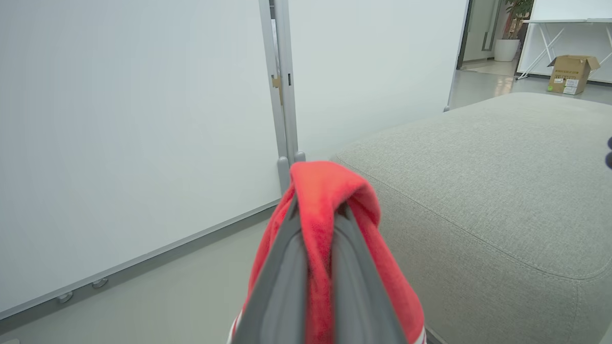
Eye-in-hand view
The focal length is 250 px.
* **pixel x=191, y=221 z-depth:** 0.75 m
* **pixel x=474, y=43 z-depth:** 3.70 m
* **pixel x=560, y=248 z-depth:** 0.31 m
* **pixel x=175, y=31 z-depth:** 0.56 m
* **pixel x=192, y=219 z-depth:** 0.75 m
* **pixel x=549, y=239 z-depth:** 0.32 m
